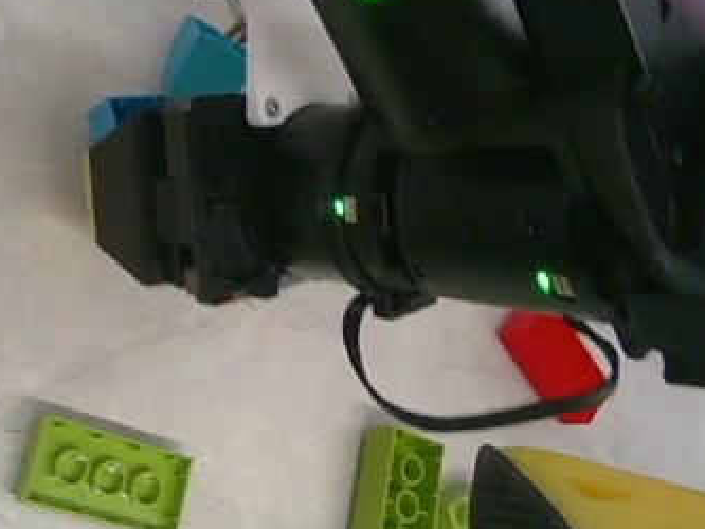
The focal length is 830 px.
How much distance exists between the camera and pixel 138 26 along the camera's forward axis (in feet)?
1.205

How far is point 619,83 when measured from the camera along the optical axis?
0.165 metres

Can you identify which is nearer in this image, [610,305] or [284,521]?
[610,305]

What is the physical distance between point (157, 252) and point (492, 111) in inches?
5.32

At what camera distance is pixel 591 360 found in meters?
0.489

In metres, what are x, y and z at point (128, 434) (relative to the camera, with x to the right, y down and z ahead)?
(-0.089, 0.068, 0.329)

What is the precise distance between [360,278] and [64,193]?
0.150 metres

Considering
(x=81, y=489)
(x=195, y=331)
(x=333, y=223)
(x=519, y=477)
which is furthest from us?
(x=195, y=331)

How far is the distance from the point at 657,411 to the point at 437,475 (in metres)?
0.214

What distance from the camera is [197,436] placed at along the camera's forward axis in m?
0.349

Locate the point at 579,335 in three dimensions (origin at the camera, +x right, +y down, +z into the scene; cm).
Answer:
(12.8, 3.9, 51.4)

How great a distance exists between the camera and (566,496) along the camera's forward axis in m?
0.082

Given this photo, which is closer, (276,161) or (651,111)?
(651,111)

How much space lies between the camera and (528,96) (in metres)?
0.177

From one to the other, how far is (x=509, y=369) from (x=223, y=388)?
0.182 m

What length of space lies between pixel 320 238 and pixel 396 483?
7.25 inches

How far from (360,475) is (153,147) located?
7.94 inches

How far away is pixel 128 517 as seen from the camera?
314 mm

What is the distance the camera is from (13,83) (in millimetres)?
323

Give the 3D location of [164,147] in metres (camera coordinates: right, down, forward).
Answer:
(-0.061, -0.038, 0.265)

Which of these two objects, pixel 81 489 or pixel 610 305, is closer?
pixel 610 305

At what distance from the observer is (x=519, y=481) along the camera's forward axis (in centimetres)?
8.6

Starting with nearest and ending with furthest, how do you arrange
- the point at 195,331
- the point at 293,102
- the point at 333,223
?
the point at 333,223 → the point at 293,102 → the point at 195,331
